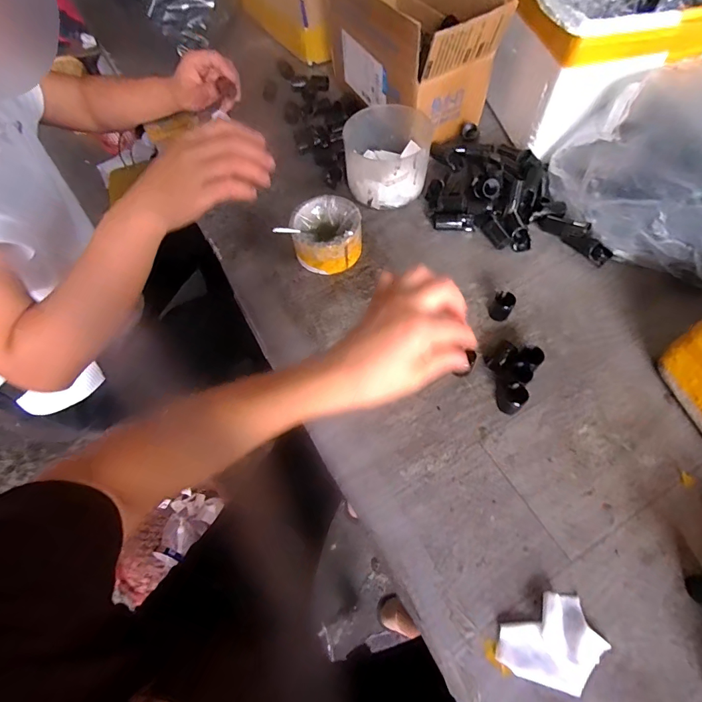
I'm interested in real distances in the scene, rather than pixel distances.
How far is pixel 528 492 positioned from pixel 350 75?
0.648 meters

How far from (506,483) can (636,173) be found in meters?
0.351

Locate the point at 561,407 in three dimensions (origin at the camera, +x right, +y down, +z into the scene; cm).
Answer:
(21.3, 5.7, 38.7)

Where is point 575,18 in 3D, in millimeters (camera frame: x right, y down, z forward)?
(246, -364, 423)

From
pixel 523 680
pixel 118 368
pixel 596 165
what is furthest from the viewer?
pixel 118 368

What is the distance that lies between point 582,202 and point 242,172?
396 millimetres

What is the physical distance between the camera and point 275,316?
456 mm

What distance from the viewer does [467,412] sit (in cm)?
39.1

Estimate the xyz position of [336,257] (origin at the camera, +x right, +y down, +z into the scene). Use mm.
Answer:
(-18, -113, 461)

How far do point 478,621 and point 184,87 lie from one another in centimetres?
74.3

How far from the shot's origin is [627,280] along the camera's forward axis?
1.480ft

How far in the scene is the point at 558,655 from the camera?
288 mm

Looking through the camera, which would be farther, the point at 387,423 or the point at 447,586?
the point at 387,423

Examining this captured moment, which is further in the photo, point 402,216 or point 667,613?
point 402,216

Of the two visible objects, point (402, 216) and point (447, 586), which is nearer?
point (447, 586)

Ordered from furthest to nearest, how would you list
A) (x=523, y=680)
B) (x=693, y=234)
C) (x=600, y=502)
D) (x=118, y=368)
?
1. (x=118, y=368)
2. (x=693, y=234)
3. (x=600, y=502)
4. (x=523, y=680)

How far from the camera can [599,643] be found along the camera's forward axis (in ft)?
0.959

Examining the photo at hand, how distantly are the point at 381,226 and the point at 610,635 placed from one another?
1.556ft

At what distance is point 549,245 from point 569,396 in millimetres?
204

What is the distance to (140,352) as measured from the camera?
0.689m

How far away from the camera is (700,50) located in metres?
0.447

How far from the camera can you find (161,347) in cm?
71.3

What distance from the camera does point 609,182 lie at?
1.413ft
